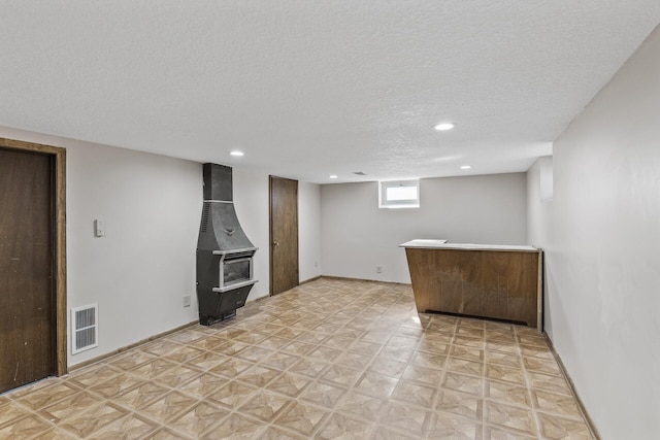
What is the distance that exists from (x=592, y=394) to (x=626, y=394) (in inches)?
22.8

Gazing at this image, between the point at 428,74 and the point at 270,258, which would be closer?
the point at 428,74

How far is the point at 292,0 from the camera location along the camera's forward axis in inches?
39.8

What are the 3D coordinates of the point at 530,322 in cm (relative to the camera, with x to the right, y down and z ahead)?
(237, 121, 378)

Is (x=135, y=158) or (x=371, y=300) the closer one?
(x=135, y=158)

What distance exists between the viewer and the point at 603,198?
5.71ft

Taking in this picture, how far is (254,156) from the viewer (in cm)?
361

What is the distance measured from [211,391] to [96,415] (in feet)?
2.41

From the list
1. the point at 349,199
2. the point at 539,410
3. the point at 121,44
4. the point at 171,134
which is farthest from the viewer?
the point at 349,199

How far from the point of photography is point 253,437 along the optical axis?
6.38 feet

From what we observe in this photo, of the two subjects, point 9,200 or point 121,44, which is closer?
point 121,44

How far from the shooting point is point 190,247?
395 cm

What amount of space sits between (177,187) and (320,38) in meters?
3.12

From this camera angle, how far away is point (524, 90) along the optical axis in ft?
5.81

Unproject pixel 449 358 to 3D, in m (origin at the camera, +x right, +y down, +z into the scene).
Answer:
(1.11, 1.29, 2.99)

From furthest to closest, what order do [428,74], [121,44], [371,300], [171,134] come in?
[371,300] → [171,134] → [428,74] → [121,44]

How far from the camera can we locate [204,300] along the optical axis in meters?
3.95

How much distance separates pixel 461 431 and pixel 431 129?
2108mm

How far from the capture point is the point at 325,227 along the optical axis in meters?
6.79

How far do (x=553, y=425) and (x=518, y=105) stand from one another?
2024mm

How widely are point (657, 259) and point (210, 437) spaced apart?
241cm

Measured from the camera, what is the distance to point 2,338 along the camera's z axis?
247 centimetres

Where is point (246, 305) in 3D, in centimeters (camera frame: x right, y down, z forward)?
(-124, 128, 480)
